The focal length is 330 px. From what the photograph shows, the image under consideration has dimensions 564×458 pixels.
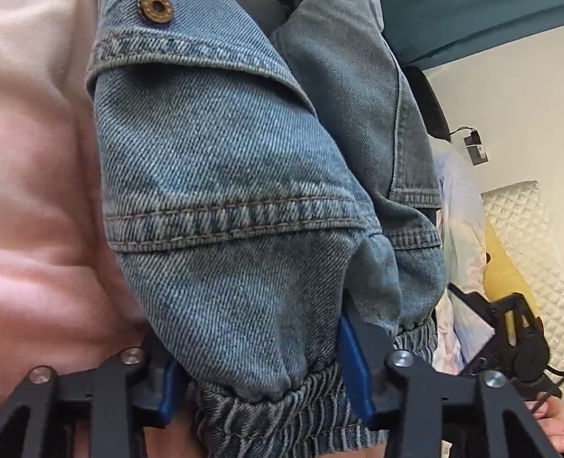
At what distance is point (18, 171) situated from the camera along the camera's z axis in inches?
2.99

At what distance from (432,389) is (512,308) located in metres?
0.23

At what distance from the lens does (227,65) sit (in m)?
0.08

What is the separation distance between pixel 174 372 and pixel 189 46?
0.301 ft

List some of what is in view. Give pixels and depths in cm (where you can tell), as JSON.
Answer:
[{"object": "copper button", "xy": [156, 7], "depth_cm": 7.5}, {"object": "light blue denim garment", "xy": [224, 148], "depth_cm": 8.3}, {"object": "white quilted cushion", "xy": [529, 232], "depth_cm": 103.0}, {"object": "gathered elastic band", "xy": [282, 411]}]

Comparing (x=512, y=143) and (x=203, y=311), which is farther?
(x=512, y=143)

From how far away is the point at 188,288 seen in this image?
79mm

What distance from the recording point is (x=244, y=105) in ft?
0.28

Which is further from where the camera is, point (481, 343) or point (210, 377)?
point (481, 343)

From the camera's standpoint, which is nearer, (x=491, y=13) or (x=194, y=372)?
(x=194, y=372)

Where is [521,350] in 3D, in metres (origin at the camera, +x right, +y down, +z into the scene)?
(0.219, 0.113, 0.219)

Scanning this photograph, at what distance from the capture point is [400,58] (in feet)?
5.48

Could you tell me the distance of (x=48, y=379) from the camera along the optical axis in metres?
0.06

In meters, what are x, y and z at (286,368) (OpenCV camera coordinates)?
(0.002, 0.042, 0.090)

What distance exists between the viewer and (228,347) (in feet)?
0.27

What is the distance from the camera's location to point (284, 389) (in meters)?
0.09

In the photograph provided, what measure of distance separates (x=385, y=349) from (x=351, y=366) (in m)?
0.01

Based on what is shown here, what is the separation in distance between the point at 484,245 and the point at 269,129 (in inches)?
40.24
